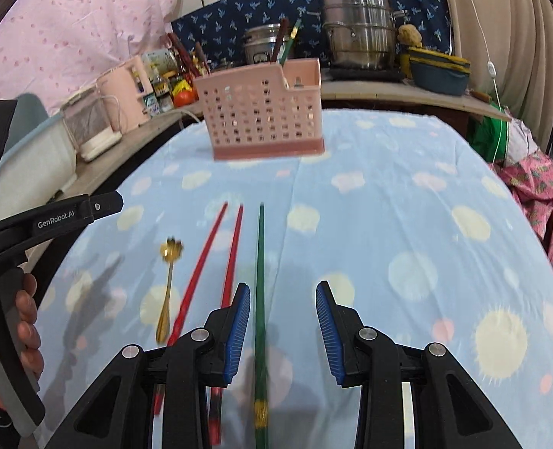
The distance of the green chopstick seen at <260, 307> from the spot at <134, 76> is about 82 centimetres.
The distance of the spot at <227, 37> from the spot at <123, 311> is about 132 centimetres.
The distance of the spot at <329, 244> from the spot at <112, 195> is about 20 centimetres.
